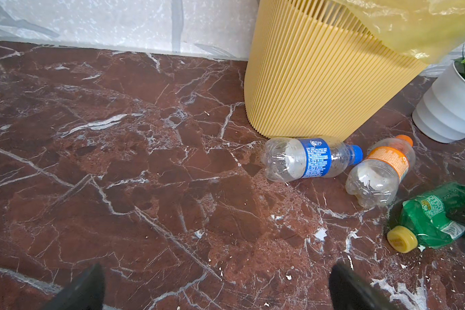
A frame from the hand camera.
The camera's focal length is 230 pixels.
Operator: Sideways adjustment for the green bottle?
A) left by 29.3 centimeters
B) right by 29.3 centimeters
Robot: B)
